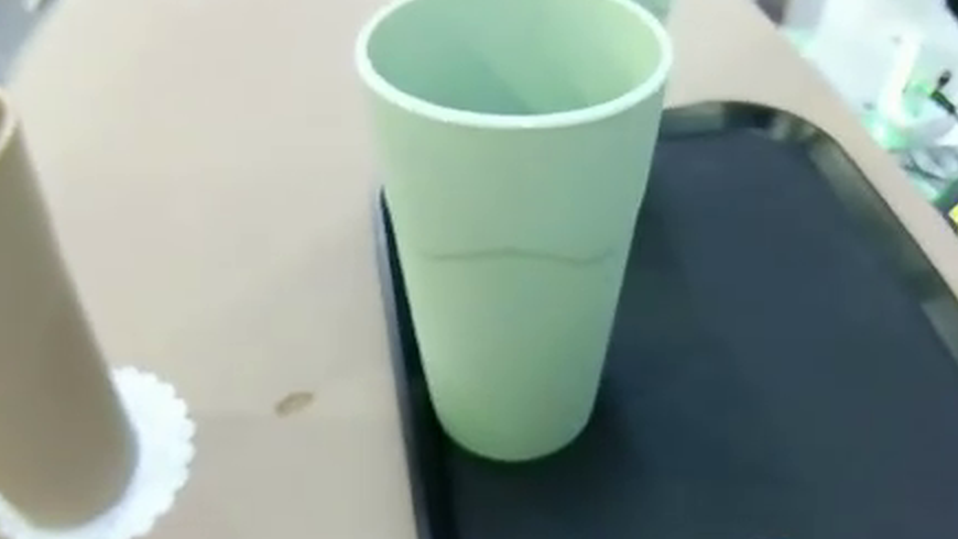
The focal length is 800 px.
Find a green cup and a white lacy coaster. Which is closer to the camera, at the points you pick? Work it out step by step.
Green cup: pixel (514, 84), depth ≈ 25.6 cm
White lacy coaster: pixel (161, 423), depth ≈ 32.4 cm
Compare the depths: 25.6 < 32.4
Answer: green cup
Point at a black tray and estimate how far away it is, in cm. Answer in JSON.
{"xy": [802, 392], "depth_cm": 32.4}
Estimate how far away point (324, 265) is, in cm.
38.7
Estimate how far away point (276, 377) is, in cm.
34.0
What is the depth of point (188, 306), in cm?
37.0
